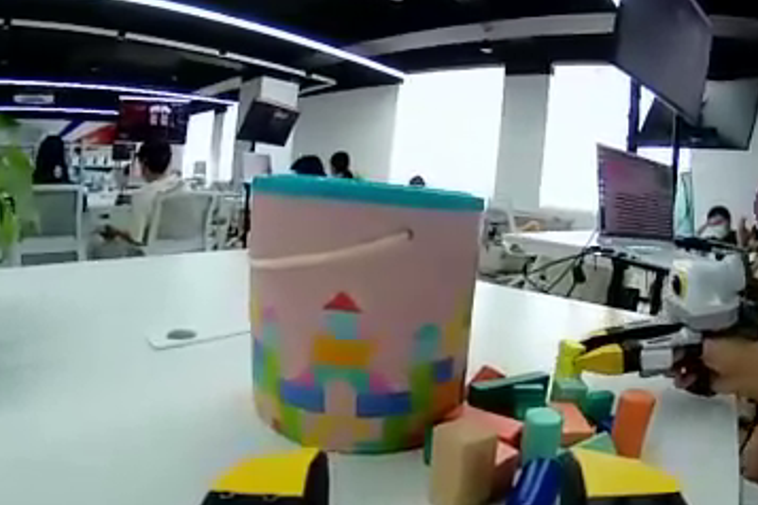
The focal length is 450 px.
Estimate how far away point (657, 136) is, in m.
1.656
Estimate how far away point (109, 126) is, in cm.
535.1
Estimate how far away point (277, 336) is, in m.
0.315
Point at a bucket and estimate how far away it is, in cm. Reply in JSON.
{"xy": [364, 266], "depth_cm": 29.4}
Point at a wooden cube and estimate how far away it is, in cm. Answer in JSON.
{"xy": [461, 444], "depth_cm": 24.5}
